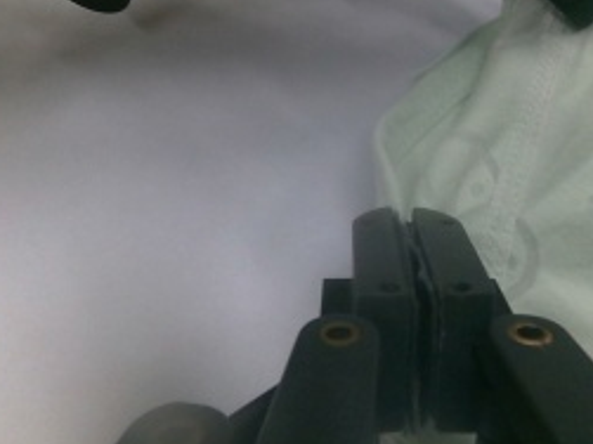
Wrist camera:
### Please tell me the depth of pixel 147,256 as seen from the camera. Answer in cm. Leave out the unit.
13

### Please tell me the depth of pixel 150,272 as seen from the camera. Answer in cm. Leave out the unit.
13

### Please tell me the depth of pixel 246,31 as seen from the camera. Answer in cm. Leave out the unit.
17

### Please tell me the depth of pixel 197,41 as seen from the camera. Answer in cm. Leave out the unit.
17

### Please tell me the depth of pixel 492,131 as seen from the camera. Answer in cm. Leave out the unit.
11

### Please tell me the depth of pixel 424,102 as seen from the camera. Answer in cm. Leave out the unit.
13

